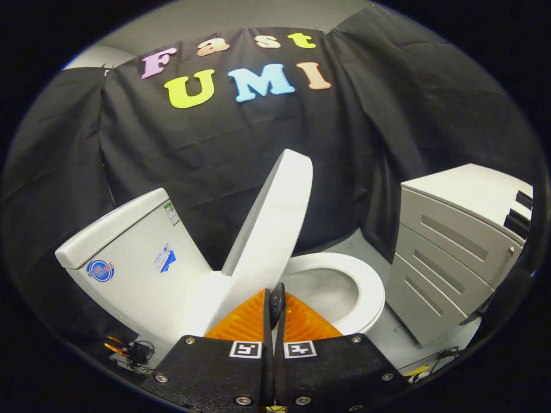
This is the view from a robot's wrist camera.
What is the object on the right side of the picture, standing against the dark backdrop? It is a light-coloured cabinet with drawers.
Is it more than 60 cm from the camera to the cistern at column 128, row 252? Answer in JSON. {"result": false}
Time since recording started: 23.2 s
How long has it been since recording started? It has been 23.2 seconds since recording started.
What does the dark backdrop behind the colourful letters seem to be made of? It seems to be made of black fabric.
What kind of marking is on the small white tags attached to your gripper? Black square marker patterns
